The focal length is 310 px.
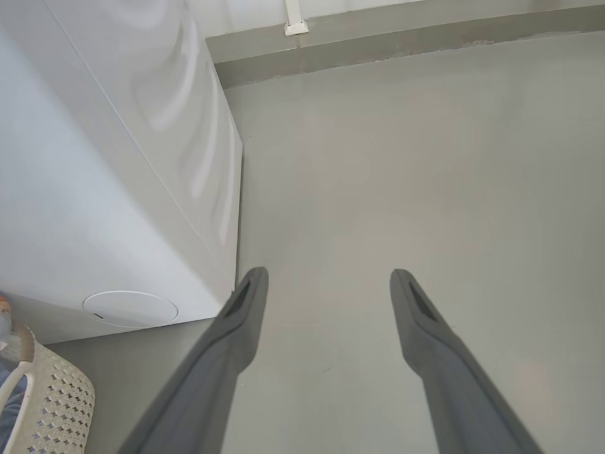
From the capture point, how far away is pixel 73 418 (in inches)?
14.09

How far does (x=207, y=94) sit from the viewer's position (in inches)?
18.76

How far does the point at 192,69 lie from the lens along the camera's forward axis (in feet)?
1.40

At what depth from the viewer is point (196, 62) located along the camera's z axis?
1.483 ft

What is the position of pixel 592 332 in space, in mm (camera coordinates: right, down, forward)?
(345, 126, 334)

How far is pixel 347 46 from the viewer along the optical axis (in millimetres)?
796

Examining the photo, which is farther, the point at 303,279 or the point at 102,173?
the point at 303,279

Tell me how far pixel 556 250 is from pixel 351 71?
0.66m

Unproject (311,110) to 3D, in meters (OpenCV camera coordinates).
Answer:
(0.023, -0.283, 0.738)

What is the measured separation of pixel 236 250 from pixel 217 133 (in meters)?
0.19

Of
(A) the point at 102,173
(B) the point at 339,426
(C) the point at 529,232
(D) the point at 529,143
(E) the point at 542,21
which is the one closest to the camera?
(A) the point at 102,173

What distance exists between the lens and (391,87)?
73.7 centimetres

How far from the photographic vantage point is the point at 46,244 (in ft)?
0.94

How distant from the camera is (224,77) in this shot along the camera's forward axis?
829 mm

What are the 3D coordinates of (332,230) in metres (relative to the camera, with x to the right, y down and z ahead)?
(0.051, 0.005, 0.507)

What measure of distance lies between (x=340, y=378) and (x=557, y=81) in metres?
0.79

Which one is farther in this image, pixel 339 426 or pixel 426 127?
pixel 426 127

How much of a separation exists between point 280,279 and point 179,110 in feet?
0.87

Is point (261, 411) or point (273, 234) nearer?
point (261, 411)

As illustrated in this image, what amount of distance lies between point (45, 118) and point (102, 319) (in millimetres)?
300

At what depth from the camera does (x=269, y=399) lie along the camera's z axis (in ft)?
1.21

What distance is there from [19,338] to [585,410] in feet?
1.99

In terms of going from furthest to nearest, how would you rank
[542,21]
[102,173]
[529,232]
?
1. [542,21]
2. [529,232]
3. [102,173]
